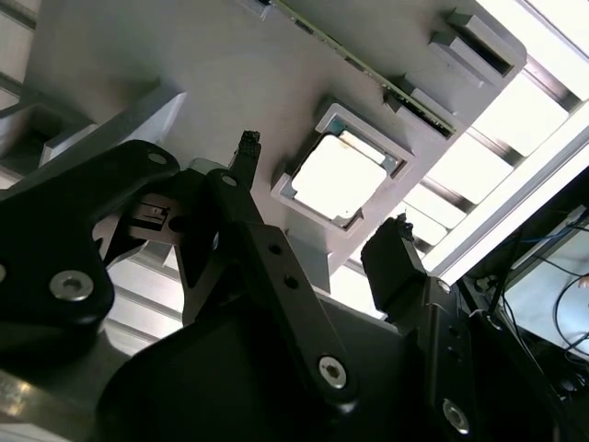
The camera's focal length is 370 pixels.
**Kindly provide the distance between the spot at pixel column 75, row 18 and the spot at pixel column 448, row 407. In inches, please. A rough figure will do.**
9

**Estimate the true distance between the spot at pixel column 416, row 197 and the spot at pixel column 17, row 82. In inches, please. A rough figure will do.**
10

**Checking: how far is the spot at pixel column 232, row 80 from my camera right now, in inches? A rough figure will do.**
8

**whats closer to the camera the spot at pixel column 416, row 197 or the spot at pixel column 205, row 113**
spot at pixel column 205, row 113

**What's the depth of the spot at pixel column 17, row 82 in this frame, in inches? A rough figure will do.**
8

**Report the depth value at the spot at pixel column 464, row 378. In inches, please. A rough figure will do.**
3

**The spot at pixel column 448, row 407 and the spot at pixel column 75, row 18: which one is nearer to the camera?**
spot at pixel column 448, row 407

